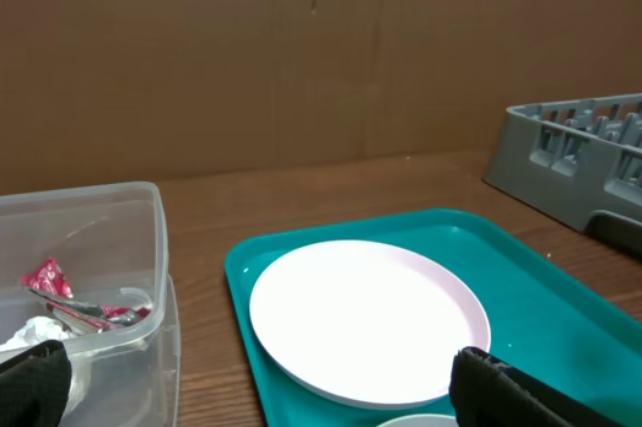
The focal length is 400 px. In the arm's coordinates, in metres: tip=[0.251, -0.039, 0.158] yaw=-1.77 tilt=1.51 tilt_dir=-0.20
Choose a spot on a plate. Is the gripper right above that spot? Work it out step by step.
Plate: pixel (366, 314)
Where the gripper would land: below the picture
Error right in the picture ≈ 0.088 m
Error up in the picture ≈ 0.189 m
Picture right, in the arm's axes = (cos(yaw), sin(yaw)) = (cos(-1.77), sin(-1.77)) = (-0.198, -0.980)
Picture up, in the arm's axes = (-sin(yaw), cos(yaw)) = (0.980, -0.198)
Move = error right × picture right + error up × picture up = 0.088 × (-0.198, -0.980) + 0.189 × (0.980, -0.198) = (0.168, -0.124) m
Goal = tip + move = (0.251, -0.039) + (0.168, -0.124) = (0.419, -0.163) m
Length of the move = √(0.168² + (-0.124)²) = 0.209 m
Lined up (within 0.02 m)? 0.209 ≥ 0.02, so no
